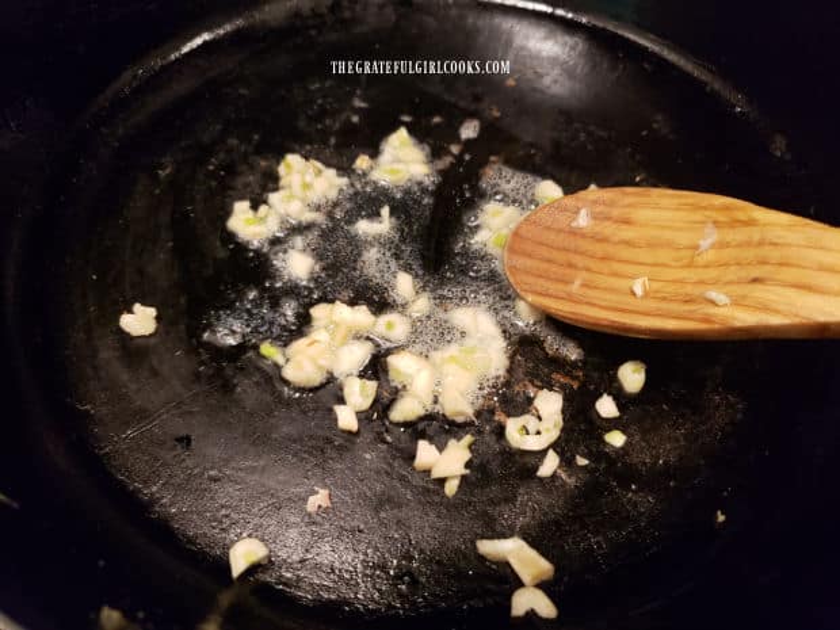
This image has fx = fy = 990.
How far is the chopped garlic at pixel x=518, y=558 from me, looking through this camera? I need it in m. Maybe 0.174 meters.
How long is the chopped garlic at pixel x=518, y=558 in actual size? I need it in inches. close to 0.6 inches
